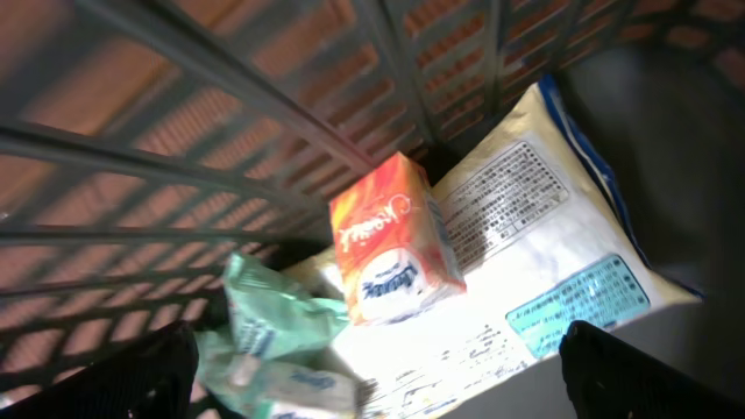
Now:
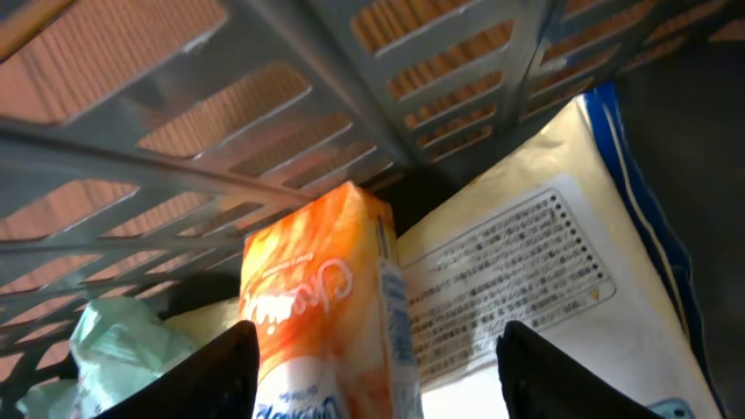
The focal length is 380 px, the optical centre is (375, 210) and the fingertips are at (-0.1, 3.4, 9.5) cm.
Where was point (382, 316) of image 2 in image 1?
[431, 221]
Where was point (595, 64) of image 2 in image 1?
[539, 64]
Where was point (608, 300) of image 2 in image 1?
[565, 201]
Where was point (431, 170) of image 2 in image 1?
[445, 147]
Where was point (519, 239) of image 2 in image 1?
[507, 173]
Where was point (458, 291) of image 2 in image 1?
[474, 210]
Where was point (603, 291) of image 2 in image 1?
[562, 196]
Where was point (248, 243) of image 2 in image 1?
[333, 204]
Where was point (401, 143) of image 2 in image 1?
[429, 125]
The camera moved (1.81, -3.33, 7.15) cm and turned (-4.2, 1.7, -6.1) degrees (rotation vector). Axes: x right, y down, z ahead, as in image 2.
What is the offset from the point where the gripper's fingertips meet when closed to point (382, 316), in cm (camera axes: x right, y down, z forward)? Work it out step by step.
Same point in image 1: (431, 221)
Lens distortion: small
Corrected for the turn = (431, 221) rotated by (4.2, -1.7, 6.1) degrees = (420, 198)
Parallax in y = 198 − 316 = -118 px
Pixels from centre = 198 − 210 = -12 px
Depth = (focal length × move down − pixels from centre × move ahead) ÷ parallax = (380 × (-3.33) − (-12) × 7.15) ÷ (-118) = (-1265.4 − (-85.8)) ÷ (-118) = -1179.6 ÷ (-118) = 10.0 cm
Right of the camera = (x − centre x) × depth ÷ focal length = (382 − 375) × 10.0 ÷ 380 = 0.2 cm
Down from the camera = (y − centre y) × depth ÷ focal length = (316 − 210) × 10.0 ÷ 380 = 2.8 cm
From the fingertips = (right, down, depth) − fingertips = (0.2, 2.8, 10.0) − (-0.1, 3.4, 9.5) = (0.3, -0.6, 0.5) cm
Between the fingers? maybe
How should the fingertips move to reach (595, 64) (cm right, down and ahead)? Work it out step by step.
Same point in image 1: (539, 64)
Lens distortion: small
Corrected for the turn = (539, 64) rotated by (4.2, -1.7, 6.1) degrees = (547, 52)
Parallax in x = 547 − 595 = -48 px
Pixels from centre = 547 − 375 = 172 px
Depth = (focal length × move right − pixels from centre × move ahead) ÷ parallax = (380 × 1.81 − 172 × 7.15) ÷ (-48) = (687.8 − 1229.8) ÷ (-48) = -542 ÷ (-48) = 11.3 cm
Right of the camera = (x − centre x) × depth ÷ focal length = (595 − 375) × 11.3 ÷ 380 = 6.5 cm
Down from the camera = (y − centre y) × depth ÷ focal length = (64 − 210) × 11.3 ÷ 380 = -4.3 cm
From the fingertips = (right, down, depth) − fingertips = (6.5, -4.3, 11.3) − (-0.1, 3.4, 9.5) = (6.6, -7.7, 1.8) cm
Between the fingers? no
